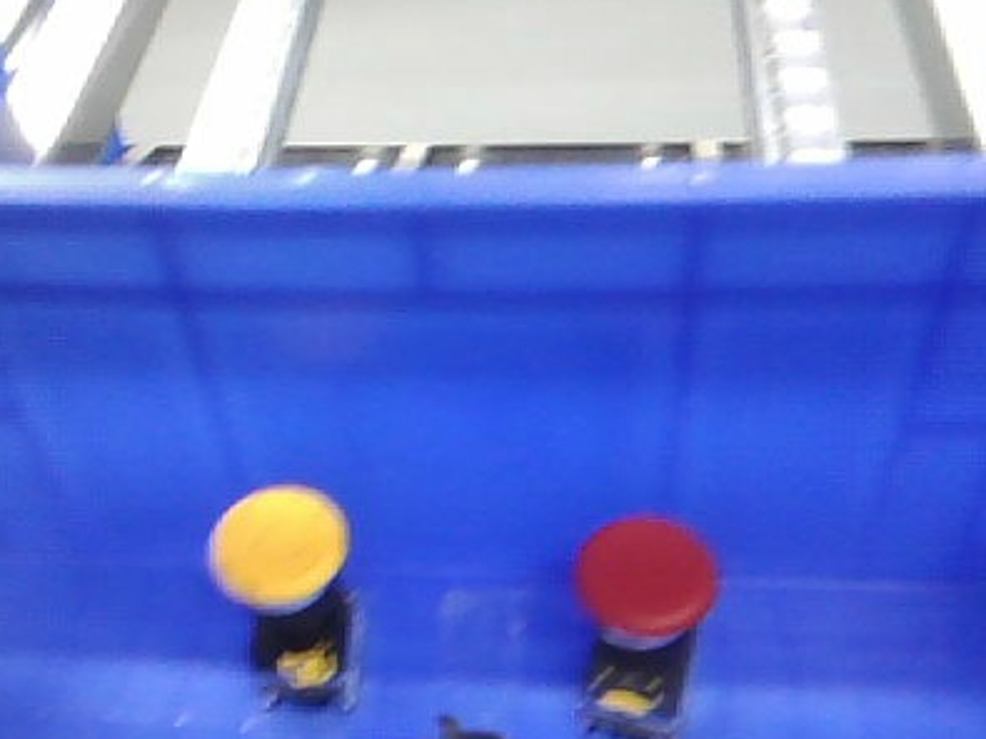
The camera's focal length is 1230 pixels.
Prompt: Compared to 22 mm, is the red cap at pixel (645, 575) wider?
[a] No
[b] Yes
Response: b

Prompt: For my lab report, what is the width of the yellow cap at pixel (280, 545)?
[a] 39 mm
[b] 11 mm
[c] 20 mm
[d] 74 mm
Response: a

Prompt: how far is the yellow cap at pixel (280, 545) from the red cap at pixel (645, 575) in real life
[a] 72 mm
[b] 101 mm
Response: b

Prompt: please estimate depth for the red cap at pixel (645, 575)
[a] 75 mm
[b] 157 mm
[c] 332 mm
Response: c

